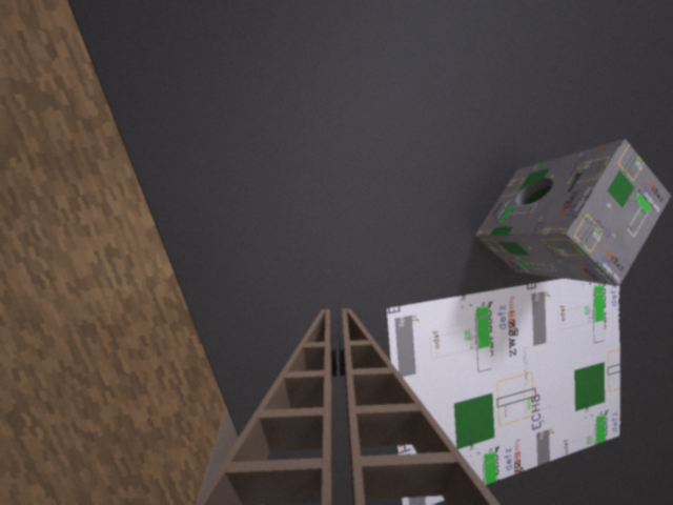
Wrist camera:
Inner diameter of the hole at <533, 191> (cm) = 2.9 cm
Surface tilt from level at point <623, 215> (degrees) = 0°
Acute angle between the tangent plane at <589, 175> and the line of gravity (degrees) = 0°
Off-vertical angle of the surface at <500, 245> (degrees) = 0°
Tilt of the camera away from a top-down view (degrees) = 13°
